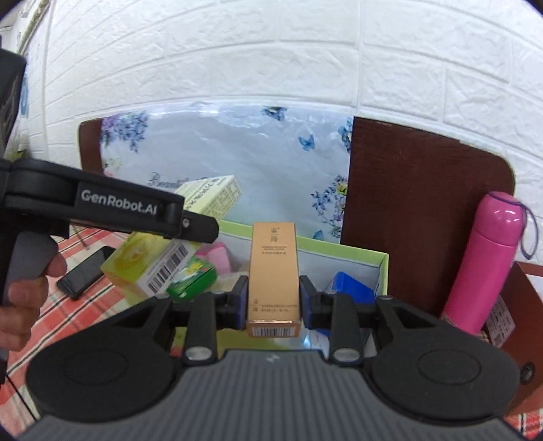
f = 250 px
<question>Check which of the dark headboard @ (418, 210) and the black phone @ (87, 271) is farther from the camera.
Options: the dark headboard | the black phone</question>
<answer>the black phone</answer>
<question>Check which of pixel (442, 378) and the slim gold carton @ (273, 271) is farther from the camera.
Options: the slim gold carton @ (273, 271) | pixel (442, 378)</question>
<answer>the slim gold carton @ (273, 271)</answer>
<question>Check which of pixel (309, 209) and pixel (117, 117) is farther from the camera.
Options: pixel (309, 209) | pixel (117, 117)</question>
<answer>pixel (117, 117)</answer>
